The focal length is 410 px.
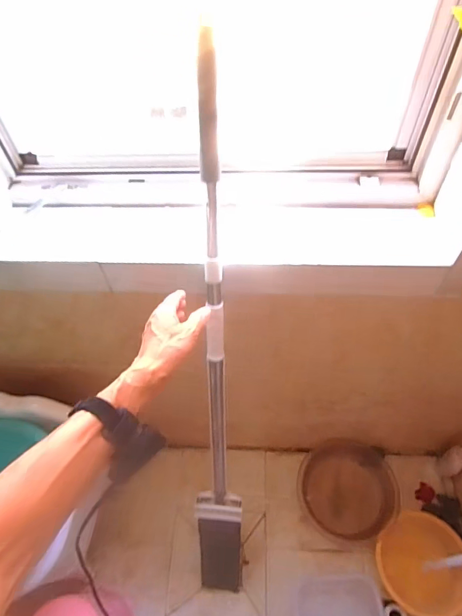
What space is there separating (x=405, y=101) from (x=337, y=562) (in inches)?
46.31

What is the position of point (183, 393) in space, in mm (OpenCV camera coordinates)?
(-153, 274, 1309)

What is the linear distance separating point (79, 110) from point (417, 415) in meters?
1.125

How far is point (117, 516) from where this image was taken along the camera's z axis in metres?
1.281

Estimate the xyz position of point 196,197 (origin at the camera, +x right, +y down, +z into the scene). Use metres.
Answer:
(-0.067, -0.211, 0.780)

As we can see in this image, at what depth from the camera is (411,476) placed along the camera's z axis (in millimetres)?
1373

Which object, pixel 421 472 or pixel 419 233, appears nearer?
pixel 419 233

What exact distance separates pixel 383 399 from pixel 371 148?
2.234ft

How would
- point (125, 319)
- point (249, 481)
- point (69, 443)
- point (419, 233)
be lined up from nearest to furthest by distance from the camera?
point (69, 443) → point (419, 233) → point (125, 319) → point (249, 481)

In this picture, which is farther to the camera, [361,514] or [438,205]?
[361,514]

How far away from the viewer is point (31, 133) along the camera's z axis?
73.5 centimetres

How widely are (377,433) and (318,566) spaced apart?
1.378 ft

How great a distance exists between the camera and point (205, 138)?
564 mm

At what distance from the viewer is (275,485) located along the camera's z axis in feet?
4.427

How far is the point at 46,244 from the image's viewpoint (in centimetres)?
75.3

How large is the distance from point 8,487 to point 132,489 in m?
1.075

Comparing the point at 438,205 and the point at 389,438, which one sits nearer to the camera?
the point at 438,205

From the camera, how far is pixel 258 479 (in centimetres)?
135.1

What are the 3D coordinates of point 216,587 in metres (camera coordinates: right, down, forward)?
(-0.043, 0.817, 1.192)

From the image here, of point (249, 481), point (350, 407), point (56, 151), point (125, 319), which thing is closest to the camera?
point (56, 151)

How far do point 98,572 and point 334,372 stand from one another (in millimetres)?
926

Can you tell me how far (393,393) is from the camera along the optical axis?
107.8 centimetres

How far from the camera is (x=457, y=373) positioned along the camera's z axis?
961 mm
